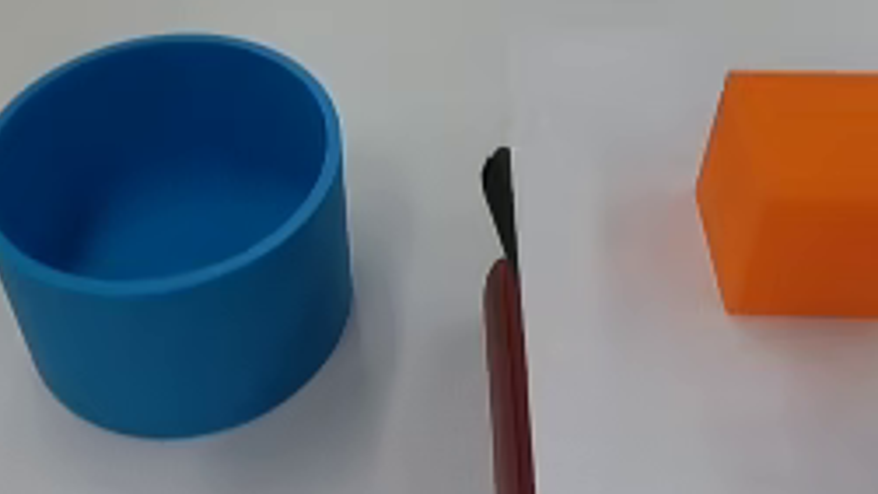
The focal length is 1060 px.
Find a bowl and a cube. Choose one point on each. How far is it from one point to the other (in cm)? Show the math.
Bowl: pixel (169, 232), depth ≈ 57.1 cm
Cube: pixel (795, 194), depth ≈ 28.0 cm
Difference across the image ≈ 21.4 cm
Depth difference = 57.1 − 28.0 = 29.1 cm
Total distance = √(difference across the image² + depth difference²) = √(21.4² + 29.1²) = 36.1 cm
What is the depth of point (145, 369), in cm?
45.4
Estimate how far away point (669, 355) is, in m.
0.304
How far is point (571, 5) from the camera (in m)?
0.709
